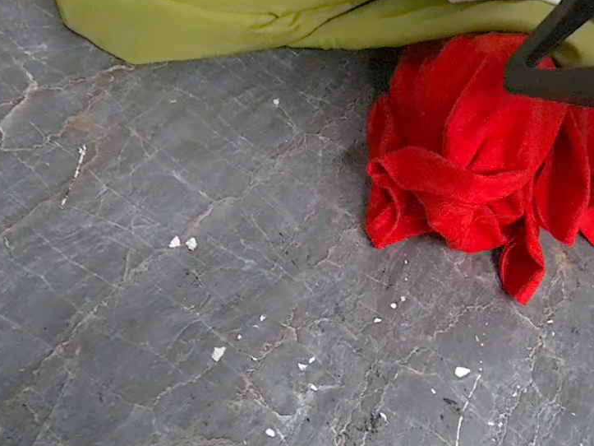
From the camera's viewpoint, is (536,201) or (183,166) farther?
(536,201)

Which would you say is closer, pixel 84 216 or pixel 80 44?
pixel 84 216

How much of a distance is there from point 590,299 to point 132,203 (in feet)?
0.878

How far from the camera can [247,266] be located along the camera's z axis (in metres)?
0.266

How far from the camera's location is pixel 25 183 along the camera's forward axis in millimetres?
257

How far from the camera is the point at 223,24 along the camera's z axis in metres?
0.303

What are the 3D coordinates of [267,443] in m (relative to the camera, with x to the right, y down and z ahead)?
(-0.011, 0.084, 0.221)

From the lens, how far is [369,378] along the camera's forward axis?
0.820 ft

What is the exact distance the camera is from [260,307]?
0.255m

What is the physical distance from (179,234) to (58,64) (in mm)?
108

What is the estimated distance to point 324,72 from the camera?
36.1 cm

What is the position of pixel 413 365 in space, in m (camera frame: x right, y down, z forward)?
(0.058, 0.065, 0.260)

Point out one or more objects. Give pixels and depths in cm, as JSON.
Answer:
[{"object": "red cloth", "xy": [482, 171], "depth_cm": 27.5}]

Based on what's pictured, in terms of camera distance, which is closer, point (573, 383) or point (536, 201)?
point (573, 383)

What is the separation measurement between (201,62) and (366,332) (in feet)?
0.573

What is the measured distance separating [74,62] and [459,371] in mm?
246

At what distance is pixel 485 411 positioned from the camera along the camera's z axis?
0.257 m

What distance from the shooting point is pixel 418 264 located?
0.296 meters
